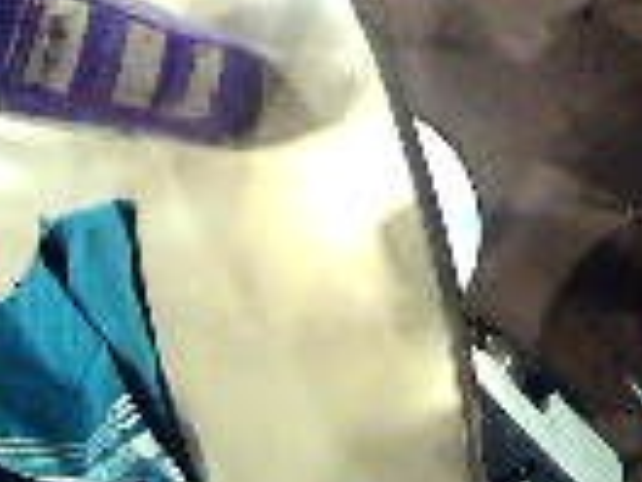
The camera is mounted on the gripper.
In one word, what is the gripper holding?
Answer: Nothing
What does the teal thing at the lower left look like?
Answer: Folded cloth or packaging
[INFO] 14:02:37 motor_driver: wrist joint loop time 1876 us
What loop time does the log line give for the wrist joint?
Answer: 1876 us
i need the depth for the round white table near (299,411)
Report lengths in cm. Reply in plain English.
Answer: Roughly 16.0 centimetres.
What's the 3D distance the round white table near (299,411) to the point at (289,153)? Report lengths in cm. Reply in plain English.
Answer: I get 10.6 centimetres.
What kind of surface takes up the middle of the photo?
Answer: A pale, shiny tabletop
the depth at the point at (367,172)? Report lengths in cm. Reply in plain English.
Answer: About 12.3 centimetres.
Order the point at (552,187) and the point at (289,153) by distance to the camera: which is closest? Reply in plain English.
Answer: Should be the point at (289,153).
